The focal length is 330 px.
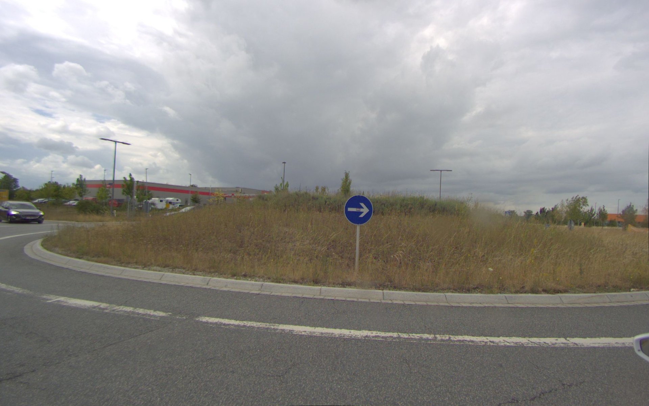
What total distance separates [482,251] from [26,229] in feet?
66.0

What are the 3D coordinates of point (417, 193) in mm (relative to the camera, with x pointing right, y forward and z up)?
(3851, 14107, 492)

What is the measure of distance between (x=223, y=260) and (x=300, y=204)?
658cm

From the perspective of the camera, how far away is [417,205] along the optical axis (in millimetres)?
13757

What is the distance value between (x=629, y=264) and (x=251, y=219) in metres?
10.5

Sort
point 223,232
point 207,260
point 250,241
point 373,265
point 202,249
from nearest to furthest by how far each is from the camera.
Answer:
point 373,265
point 207,260
point 202,249
point 250,241
point 223,232

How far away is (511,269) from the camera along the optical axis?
737 cm

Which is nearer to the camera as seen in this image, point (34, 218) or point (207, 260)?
point (207, 260)

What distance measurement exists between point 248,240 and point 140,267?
309 centimetres

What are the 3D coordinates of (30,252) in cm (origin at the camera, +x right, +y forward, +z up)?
(-804, 903, -122)

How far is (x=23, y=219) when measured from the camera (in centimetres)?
2232

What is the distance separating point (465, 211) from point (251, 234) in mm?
8949

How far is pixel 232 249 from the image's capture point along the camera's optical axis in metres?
8.72

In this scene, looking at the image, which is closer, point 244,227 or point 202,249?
point 202,249

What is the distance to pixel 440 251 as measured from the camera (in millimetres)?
8459

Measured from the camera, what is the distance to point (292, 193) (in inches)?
577

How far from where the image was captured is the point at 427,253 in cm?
831

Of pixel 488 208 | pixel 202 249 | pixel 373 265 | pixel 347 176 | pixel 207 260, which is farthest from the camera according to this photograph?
pixel 347 176

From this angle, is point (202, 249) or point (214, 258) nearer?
point (214, 258)

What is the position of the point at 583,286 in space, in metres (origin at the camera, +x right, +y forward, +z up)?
(4.81, 6.24, -1.45)

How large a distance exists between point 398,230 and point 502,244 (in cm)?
290

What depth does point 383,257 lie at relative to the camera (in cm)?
795

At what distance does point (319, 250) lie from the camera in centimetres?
841
